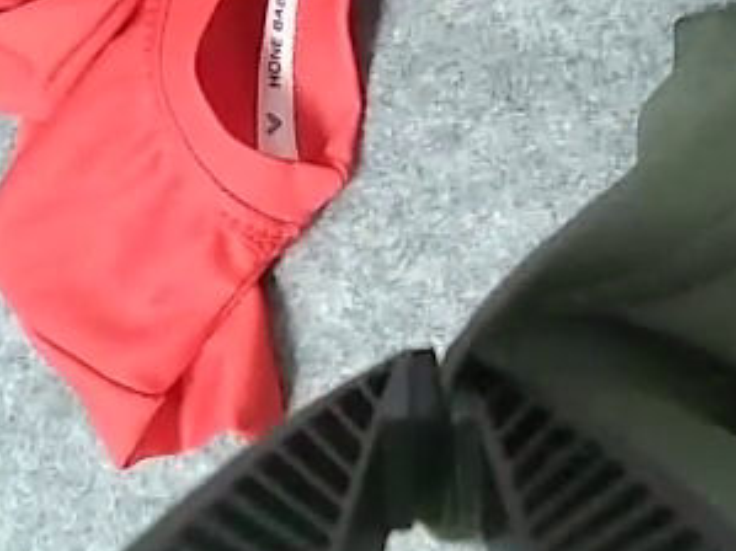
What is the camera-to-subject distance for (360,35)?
27.0 cm

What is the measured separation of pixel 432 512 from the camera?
0.412 feet

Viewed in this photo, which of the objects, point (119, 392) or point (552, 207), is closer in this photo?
point (552, 207)

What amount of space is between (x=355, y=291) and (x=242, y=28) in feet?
0.228

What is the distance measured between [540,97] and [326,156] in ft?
0.178

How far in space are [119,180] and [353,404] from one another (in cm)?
16.0

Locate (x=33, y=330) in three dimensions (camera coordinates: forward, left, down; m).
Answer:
(0.282, 0.080, 0.013)

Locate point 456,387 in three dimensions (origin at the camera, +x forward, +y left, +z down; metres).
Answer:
(0.129, -0.010, 0.013)

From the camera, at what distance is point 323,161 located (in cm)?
27.0

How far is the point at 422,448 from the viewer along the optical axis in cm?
12.1

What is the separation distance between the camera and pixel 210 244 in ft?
0.880

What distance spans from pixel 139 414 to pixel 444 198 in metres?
0.091

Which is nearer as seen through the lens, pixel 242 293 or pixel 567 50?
pixel 567 50

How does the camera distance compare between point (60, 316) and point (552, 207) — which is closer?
point (552, 207)

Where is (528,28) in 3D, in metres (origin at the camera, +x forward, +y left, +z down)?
(0.253, -0.037, -0.058)

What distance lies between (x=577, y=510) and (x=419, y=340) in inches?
6.58

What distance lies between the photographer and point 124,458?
0.935 feet

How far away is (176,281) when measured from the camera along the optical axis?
0.897 feet

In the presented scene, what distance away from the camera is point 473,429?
11.9 centimetres

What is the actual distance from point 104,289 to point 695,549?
0.675ft

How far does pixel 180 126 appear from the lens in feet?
0.856
